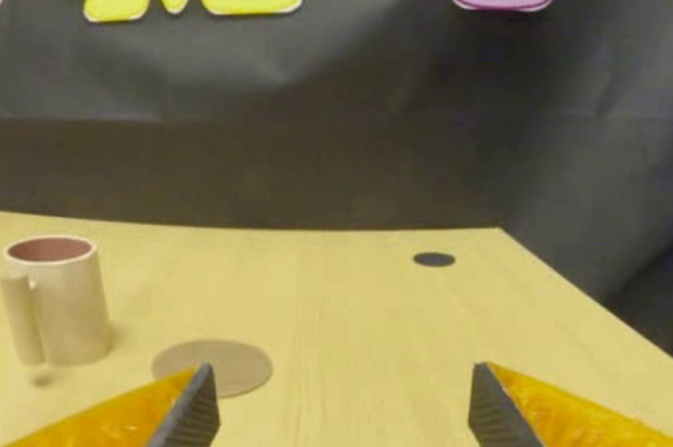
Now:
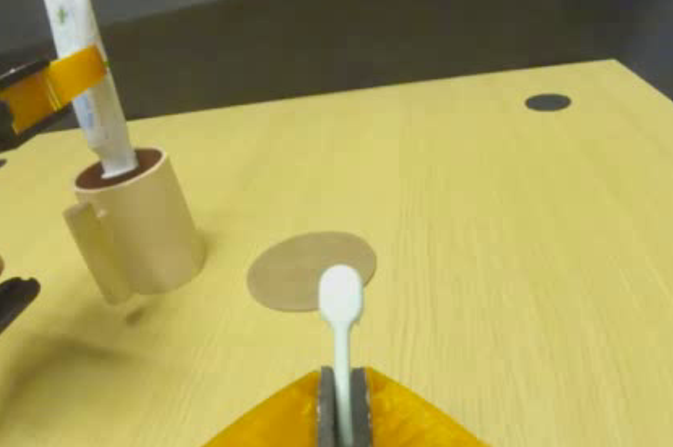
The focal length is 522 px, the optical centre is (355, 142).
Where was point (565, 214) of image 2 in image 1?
[440, 347]
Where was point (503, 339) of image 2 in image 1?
[383, 439]
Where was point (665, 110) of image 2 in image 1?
[540, 268]
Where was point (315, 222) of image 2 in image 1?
[217, 331]
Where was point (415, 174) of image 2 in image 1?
[308, 305]
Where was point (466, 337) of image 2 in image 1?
[350, 436]
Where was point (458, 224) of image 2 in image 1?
[344, 349]
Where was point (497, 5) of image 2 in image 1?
[399, 165]
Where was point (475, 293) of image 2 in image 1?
[359, 403]
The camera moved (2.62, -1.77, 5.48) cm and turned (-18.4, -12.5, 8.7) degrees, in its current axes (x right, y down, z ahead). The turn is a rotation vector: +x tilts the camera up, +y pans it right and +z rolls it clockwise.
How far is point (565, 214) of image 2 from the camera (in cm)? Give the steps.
In image 1: (440, 347)
Lens distortion: too large to triangulate
Estimated depth ≈ 36.1 cm
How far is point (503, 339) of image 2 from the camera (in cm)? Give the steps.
In image 1: (383, 439)
Lens distortion: too large to triangulate
Estimated depth ≈ 25.8 cm
